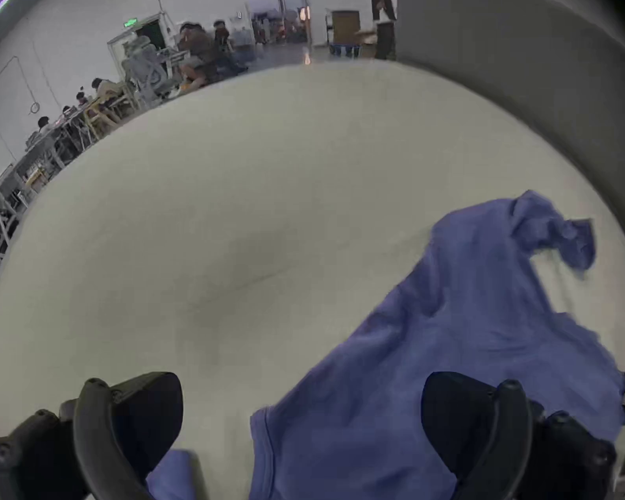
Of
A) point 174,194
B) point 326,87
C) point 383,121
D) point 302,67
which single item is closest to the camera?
point 174,194

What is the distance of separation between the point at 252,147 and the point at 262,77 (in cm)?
57.7

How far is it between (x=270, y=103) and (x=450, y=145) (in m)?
0.379

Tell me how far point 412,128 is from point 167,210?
1.343ft

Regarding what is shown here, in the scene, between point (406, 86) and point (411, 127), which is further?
point (406, 86)

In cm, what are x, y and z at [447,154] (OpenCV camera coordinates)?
(21.3, -15.3, 29.4)

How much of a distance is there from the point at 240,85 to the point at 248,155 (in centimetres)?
54.6

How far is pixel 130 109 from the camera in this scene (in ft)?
9.602

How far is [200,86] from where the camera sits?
2.680 m

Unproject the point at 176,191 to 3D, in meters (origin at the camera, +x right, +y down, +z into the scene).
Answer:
(-0.190, -0.086, 0.273)

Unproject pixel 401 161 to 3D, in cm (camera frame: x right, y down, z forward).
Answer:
(12.4, -12.4, 28.5)

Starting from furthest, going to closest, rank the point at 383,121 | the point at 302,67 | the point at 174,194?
the point at 302,67, the point at 383,121, the point at 174,194

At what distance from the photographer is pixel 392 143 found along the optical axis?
1.011 ft

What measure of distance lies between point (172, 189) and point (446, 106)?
627 millimetres

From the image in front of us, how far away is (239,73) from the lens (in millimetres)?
3016

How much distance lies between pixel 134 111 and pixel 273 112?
4915 millimetres

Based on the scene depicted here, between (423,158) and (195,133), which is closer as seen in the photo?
(423,158)

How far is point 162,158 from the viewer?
33.9 cm

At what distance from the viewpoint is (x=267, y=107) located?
0.423 m

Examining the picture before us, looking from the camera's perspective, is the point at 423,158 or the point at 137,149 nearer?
the point at 423,158

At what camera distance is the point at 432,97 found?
1.509ft

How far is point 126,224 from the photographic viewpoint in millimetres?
251

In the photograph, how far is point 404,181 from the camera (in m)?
0.264
